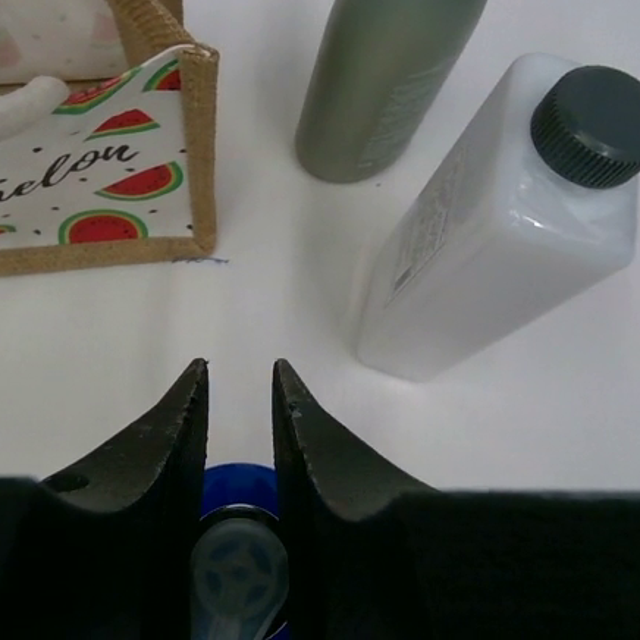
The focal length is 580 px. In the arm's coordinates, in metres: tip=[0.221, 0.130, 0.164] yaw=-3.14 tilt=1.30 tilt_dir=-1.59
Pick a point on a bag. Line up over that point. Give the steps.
Bag: pixel (34, 178)
Spot straight below the gripper: (217, 457)
Offset right in the image: about -0.081 m
Offset up in the image: about 0.096 m
Image right, in the arm's axes = (cos(yaw), sin(yaw)) = (cos(-3.14), sin(-3.14)) = (-1.000, -0.002)
Image up, in the arm's axes = (-sin(yaw), cos(yaw)) = (0.002, -1.000)
Move = offset right * image right + offset up * image up = -0.081 * (-1.000, -0.002) + 0.096 * (0.002, -1.000) = (0.081, -0.096) m
Target = tip + move = (0.221, 0.130) + (0.081, -0.096) = (0.302, 0.034) m
Distance to move = sqrt(0.081^2 + (-0.096)^2) = 0.126 m
Lined up before the move (within 0.02 m)? 0.126 >= 0.02, so no
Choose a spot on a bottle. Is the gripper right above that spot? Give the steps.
Bottle: pixel (523, 220)
Spot straight below the gripper: (217, 457)
Offset right in the image: about 0.083 m
Offset up in the image: about 0.047 m
Image right, in the arm's axes = (cos(yaw), sin(yaw)) = (cos(-3.14), sin(-3.14)) = (-1.000, -0.002)
Image up, in the arm's axes = (-sin(yaw), cos(yaw)) = (0.002, -1.000)
Move = offset right * image right + offset up * image up = 0.083 * (-1.000, -0.002) + 0.047 * (0.002, -1.000) = (-0.083, -0.047) m
Target = tip + move = (0.221, 0.130) + (-0.083, -0.047) = (0.138, 0.083) m
Distance to move = sqrt((-0.083)^2 + (-0.047)^2) = 0.095 m
Lined up (within 0.02 m)? 0.095 >= 0.02, so no
